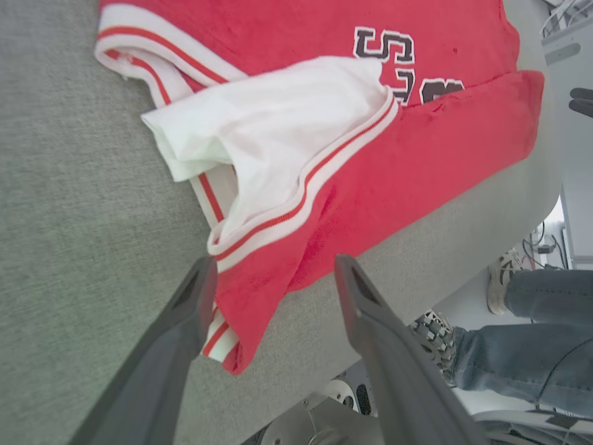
Looking at the surface at 388,65 and the surface at 11,394, the one further back is the surface at 388,65.
The distance from the camera to the surface at 130,178 is 133 millimetres.
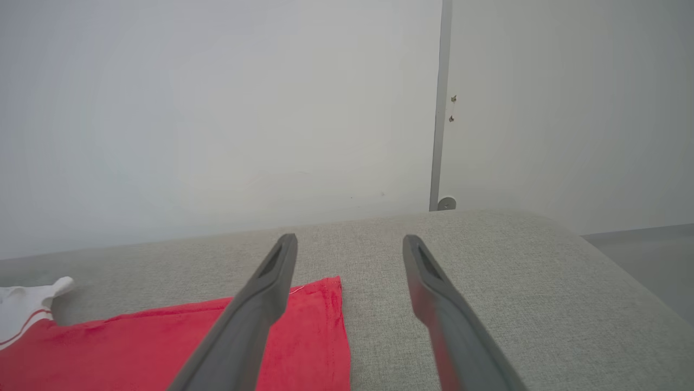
Looking at the surface at 409,125 and the surface at 479,193, the one further back is the surface at 479,193.
The distance from the camera to the surface at 352,145 is 505 millimetres.
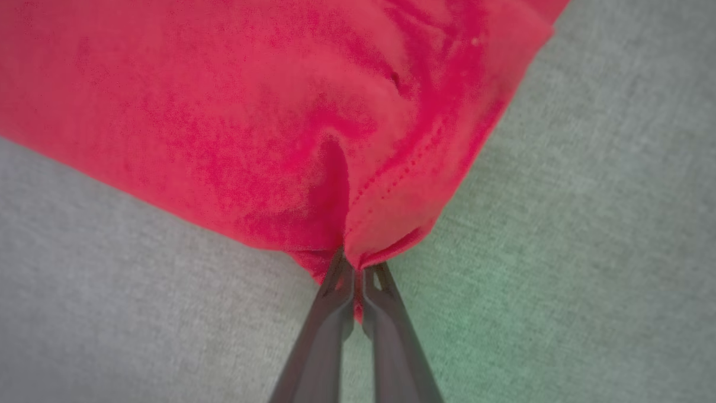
The distance from the camera to the surface at 670,381 is 98 millimetres.
